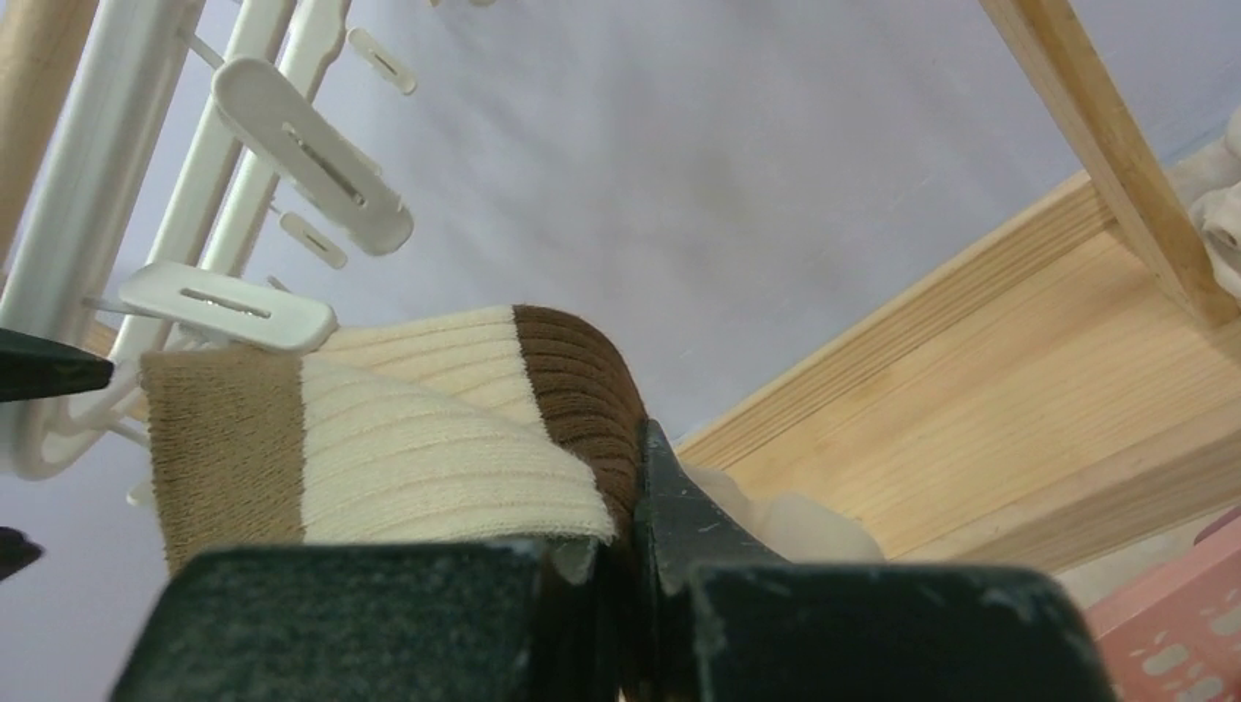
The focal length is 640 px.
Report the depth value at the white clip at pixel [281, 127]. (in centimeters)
14.8
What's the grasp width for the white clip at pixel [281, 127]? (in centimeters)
1.6
